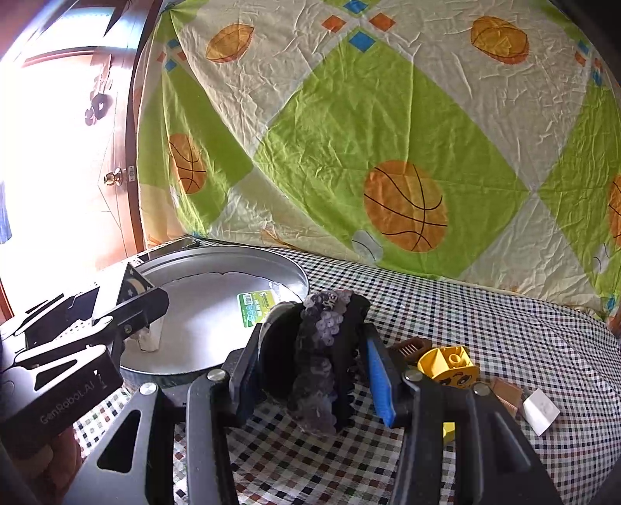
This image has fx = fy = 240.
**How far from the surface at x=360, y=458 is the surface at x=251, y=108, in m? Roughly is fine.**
They're about 0.55 m apart.

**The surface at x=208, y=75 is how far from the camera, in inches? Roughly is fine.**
It's roughly 15 in from the lens.

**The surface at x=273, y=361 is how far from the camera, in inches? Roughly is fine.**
4 in, roughly.

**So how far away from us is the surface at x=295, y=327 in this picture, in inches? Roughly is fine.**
The camera is 4 in from the surface at x=295, y=327.

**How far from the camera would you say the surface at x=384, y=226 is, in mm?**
Its depth is about 408 mm.

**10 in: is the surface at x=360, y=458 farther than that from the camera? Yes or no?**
No

